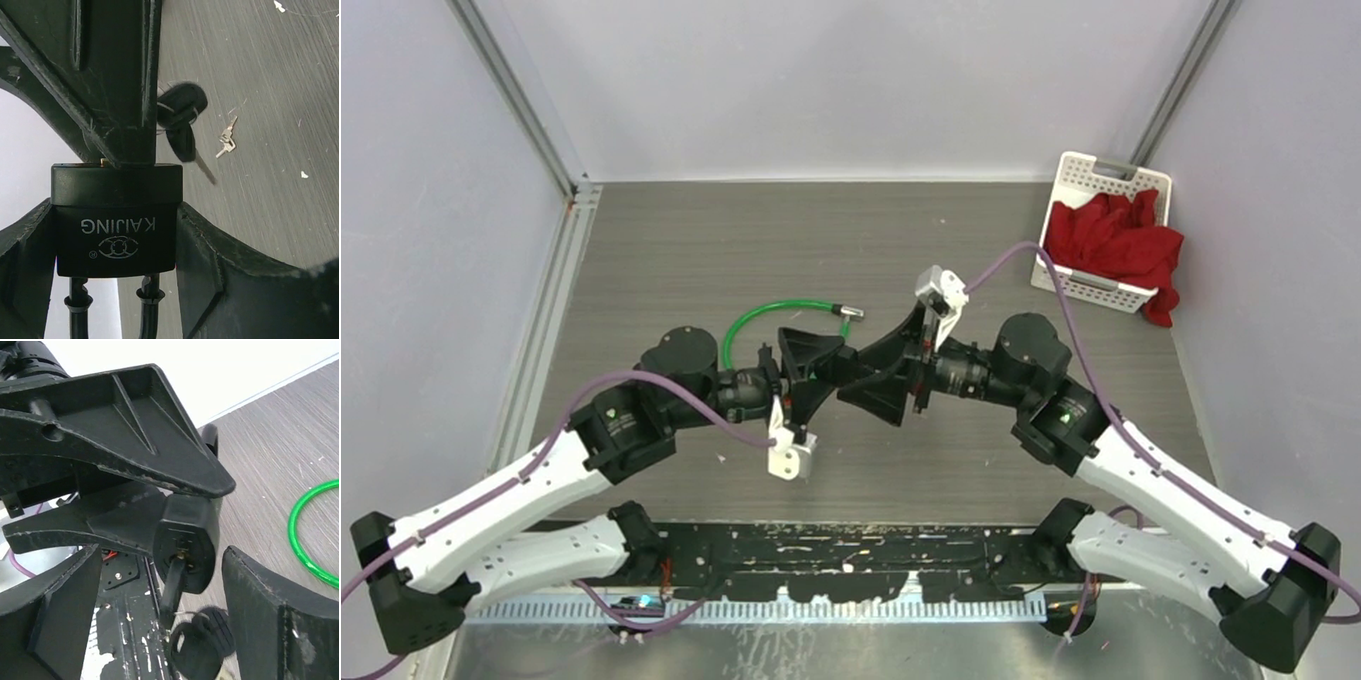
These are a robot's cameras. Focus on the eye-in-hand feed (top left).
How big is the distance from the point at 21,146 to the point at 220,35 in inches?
20.97

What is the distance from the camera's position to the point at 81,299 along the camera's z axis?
4.94 inches

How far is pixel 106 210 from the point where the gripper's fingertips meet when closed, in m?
0.028

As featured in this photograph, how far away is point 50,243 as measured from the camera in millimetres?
119

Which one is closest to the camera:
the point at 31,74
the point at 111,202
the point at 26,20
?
the point at 26,20

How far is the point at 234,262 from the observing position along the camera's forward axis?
0.076 m

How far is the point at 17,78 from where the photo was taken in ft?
0.483

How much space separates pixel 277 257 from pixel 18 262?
381 millimetres

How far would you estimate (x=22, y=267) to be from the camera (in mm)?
84

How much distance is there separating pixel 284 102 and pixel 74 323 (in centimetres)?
38.2

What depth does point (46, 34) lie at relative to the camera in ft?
0.287

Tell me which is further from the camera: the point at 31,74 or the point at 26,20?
the point at 31,74

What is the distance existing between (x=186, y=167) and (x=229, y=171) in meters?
0.100

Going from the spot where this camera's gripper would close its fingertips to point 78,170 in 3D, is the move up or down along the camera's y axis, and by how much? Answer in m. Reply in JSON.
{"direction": "up", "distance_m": 0.019}

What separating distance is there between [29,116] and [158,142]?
1.283ft

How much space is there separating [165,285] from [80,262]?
49.9 cm

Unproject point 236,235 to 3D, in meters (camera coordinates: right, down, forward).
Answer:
(0.094, 0.096, 0.462)

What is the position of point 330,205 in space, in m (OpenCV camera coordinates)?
(0.173, 0.040, 0.366)

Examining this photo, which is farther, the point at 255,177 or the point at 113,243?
the point at 255,177

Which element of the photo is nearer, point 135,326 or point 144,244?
point 144,244

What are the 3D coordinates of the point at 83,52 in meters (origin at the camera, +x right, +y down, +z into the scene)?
(-0.027, -0.037, 0.093)

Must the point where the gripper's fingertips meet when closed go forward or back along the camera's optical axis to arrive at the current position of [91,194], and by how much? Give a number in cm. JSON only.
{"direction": "back", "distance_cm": 2.9}

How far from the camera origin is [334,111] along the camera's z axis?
1.225 ft

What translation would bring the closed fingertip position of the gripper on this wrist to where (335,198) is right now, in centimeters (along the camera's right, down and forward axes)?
(20.4, 1.3, 21.6)

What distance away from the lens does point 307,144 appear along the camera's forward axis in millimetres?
394

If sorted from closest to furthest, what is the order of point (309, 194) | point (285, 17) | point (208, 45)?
point (309, 194)
point (285, 17)
point (208, 45)

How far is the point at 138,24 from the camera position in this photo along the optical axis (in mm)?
98
